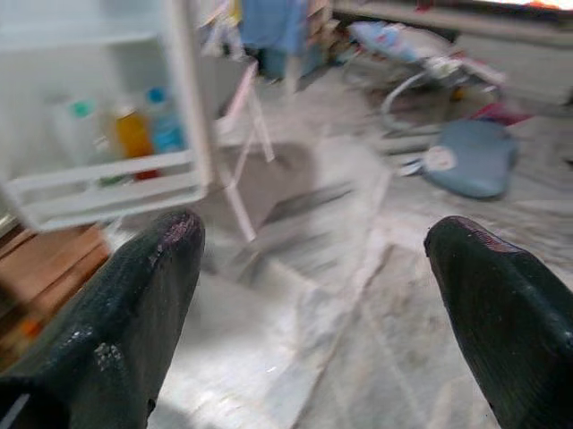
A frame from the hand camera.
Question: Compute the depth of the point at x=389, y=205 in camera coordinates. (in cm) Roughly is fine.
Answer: 120 centimetres

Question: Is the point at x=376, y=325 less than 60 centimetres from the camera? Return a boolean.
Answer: False

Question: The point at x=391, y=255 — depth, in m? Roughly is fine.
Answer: 1.05 metres

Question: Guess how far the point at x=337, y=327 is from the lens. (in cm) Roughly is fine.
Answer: 90 centimetres

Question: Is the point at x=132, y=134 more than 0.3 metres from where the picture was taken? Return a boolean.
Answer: True

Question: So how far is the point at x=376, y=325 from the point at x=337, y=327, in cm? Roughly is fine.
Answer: 10 centimetres

